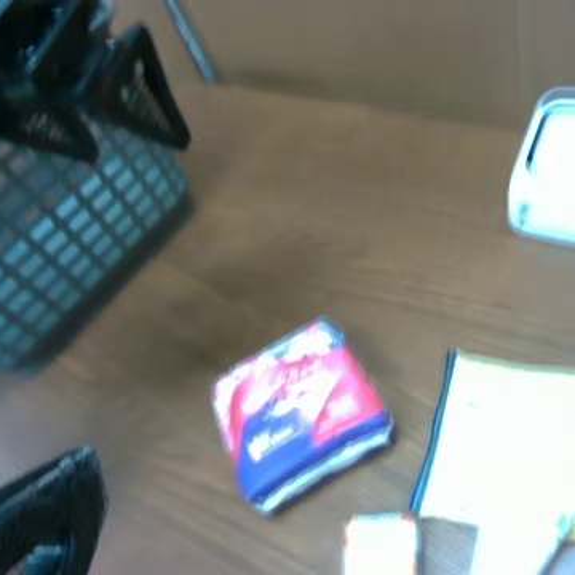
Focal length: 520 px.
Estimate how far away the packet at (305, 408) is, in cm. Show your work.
True span ≈ 13.1 cm
Opposite edges: (229, 453), (364, 374)
Apparent span = √((364 - 229)² + (453 - 374)²) = 156 px
Depth = focal length · true span / apparent span = 520 · 13.1 / 156 = 43.7 cm
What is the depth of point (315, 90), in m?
0.870
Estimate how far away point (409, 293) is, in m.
0.550
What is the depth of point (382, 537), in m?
0.382
